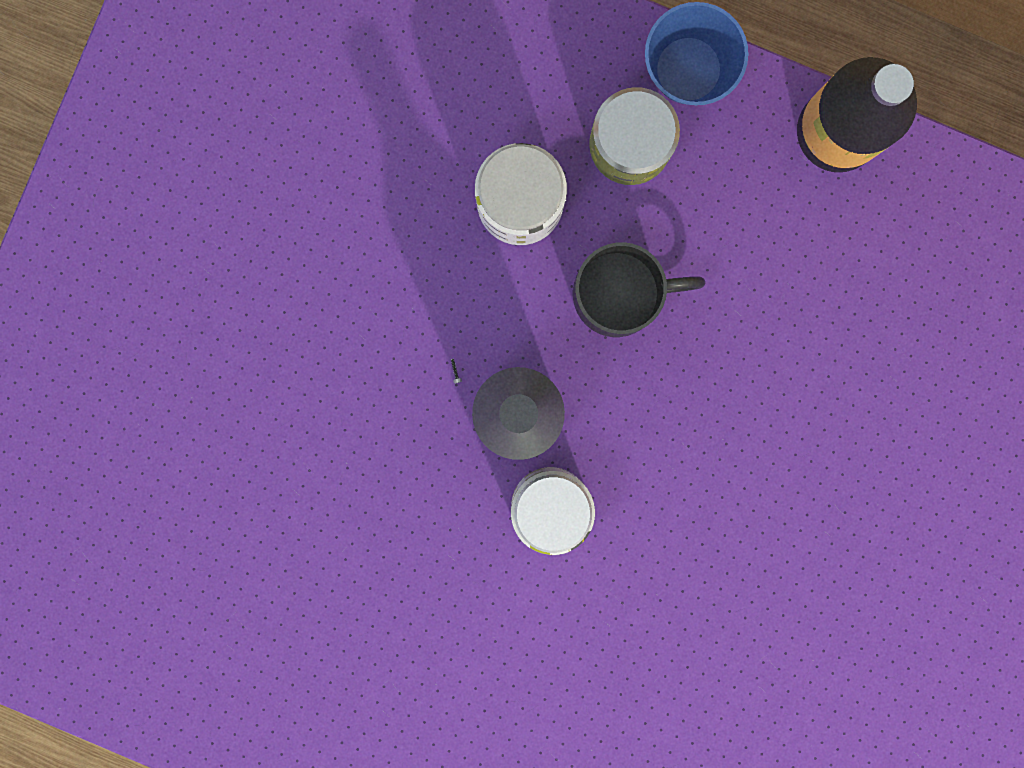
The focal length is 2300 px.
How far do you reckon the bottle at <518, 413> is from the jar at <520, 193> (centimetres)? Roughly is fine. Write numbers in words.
Twenty-four centimetres

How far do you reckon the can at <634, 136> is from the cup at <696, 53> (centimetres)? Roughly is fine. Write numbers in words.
Fifteen centimetres

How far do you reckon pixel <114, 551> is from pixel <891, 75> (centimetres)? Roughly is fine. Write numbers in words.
Eighty-one centimetres

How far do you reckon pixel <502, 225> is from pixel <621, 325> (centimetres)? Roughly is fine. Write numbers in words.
Nineteen centimetres

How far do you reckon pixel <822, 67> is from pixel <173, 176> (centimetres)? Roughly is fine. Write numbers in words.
One hundred four centimetres

